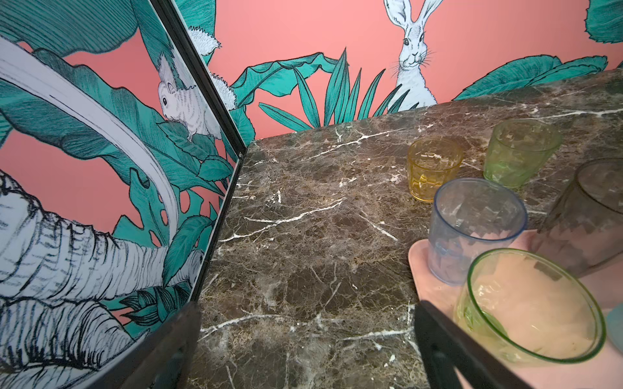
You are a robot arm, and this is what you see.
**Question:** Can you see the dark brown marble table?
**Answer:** yes

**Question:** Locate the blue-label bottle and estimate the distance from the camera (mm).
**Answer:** not in frame

